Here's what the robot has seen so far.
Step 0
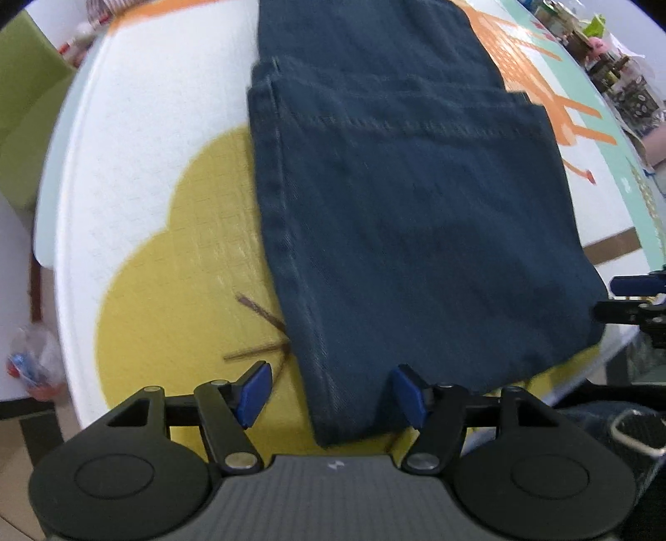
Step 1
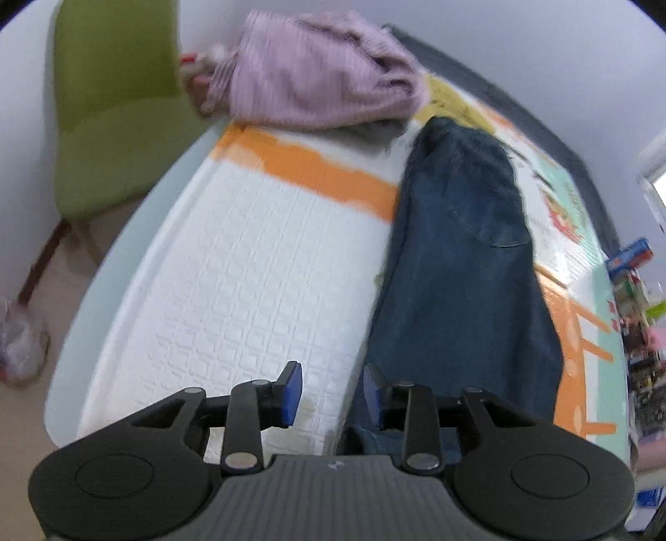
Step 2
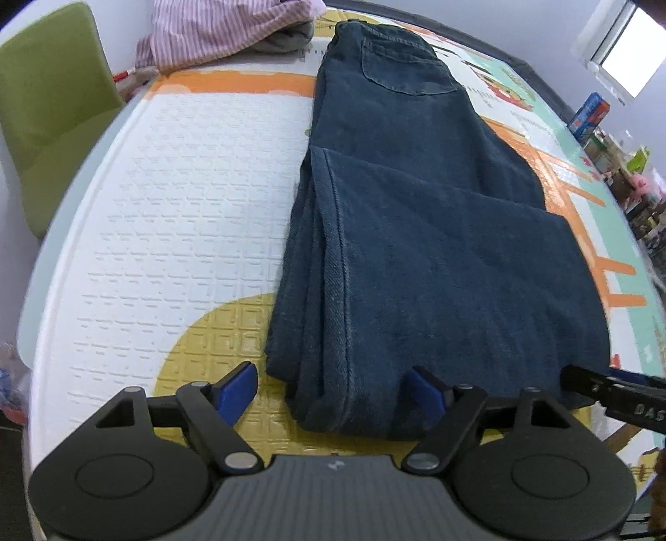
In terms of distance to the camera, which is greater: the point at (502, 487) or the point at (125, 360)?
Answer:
the point at (125, 360)
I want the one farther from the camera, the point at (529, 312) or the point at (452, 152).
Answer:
the point at (452, 152)
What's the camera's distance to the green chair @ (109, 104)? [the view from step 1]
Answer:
25.6 inches
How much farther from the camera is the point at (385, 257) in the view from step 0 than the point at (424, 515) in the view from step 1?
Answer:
5.2 inches
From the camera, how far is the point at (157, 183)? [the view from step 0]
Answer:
6.7 inches
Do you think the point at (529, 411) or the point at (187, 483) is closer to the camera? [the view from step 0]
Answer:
the point at (187, 483)
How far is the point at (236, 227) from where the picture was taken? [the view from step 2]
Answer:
8.5 inches
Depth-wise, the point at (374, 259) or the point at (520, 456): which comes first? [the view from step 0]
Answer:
the point at (520, 456)
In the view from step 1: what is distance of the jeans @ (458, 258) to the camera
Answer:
13.3 inches
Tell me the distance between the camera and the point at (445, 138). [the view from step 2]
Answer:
12.1 inches
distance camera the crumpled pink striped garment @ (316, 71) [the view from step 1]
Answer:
12.7 inches
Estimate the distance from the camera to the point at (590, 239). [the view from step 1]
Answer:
25.1 inches
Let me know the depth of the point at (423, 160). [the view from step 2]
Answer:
11.1 inches
